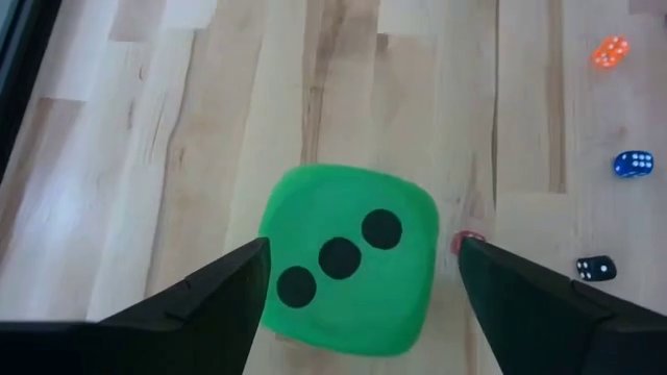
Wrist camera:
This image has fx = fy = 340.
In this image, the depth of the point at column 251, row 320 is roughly 8.9 cm.
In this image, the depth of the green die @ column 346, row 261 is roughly 14.0 cm.
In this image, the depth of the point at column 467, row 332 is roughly 20.1 cm.
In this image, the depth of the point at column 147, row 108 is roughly 25.6 cm.
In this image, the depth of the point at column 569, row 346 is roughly 6.4 cm.
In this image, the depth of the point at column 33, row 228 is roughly 24.3 cm.
